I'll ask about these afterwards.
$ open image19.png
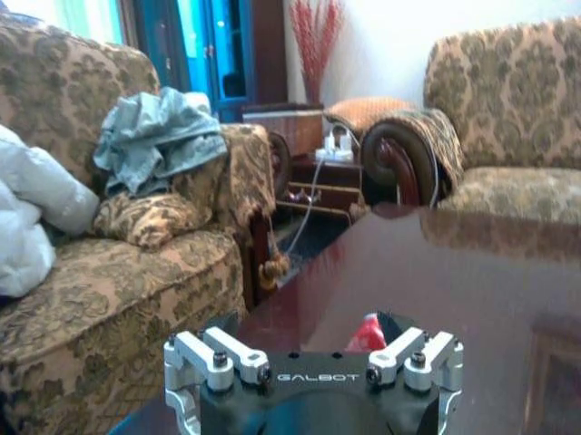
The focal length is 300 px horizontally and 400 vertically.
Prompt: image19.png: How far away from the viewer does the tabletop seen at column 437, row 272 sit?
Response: 48 cm

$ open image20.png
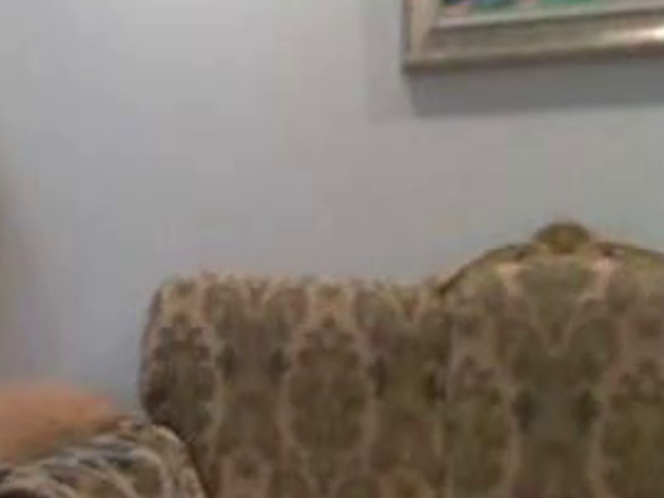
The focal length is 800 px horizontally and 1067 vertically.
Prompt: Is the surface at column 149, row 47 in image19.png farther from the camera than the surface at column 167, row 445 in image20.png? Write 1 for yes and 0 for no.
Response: 1

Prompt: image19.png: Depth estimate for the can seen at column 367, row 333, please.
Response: 27 cm

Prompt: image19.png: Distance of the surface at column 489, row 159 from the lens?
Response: 147 cm

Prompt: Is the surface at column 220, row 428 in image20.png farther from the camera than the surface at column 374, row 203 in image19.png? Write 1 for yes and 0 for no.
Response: 1

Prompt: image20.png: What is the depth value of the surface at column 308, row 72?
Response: 226 cm

